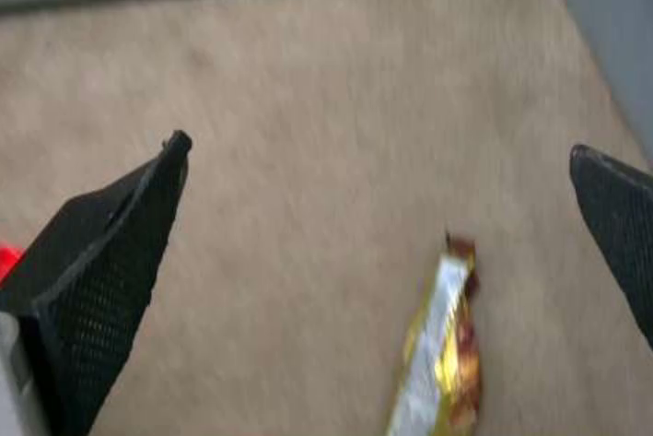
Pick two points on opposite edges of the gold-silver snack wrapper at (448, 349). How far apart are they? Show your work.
Physical size ~ 5.9 cm
Edge pixels: (405, 340), (479, 357)
Apparent size = sqrt((479 - 405)**2 + (357 - 340)**2) = 76 px
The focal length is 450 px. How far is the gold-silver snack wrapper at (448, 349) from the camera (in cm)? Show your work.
Depth = focal length * physical size / apparent size = 450 * 5.9 / 76 = 34.9 cm
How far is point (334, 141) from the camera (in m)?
0.501
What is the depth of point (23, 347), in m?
0.069
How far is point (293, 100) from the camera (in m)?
0.541
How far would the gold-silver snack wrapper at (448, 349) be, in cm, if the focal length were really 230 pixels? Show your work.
Depth = focal length * physical size / apparent size = 230 * 5.9 / 76 = 17.9 cm
